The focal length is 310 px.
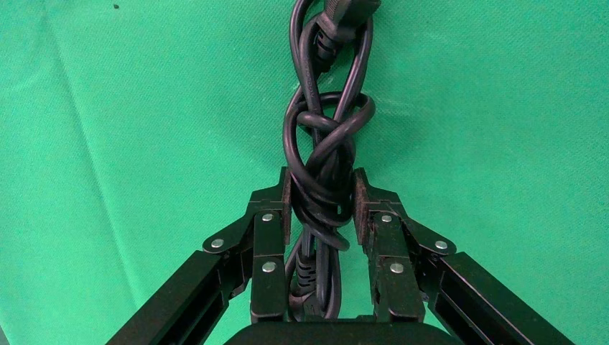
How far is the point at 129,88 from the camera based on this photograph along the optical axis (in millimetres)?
175

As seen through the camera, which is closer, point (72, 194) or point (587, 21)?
point (587, 21)

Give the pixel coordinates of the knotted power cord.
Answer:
(324,136)

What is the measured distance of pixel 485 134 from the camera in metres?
0.162

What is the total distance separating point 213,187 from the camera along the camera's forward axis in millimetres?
190

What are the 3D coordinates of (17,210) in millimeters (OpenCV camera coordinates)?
(-199, 24, 214)

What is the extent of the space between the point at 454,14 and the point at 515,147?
0.075 metres

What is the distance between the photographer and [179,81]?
0.170 meters

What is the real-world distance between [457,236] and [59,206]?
0.257 metres

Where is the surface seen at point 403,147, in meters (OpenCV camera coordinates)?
(0.053, -0.016, 0.170)

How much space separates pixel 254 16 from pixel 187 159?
0.088m

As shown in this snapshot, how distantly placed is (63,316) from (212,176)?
7.34 inches

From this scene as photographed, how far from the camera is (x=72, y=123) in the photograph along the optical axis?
0.187 meters

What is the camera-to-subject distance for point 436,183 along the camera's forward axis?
0.573 ft

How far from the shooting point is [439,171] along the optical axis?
0.565ft

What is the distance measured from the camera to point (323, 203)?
0.151m
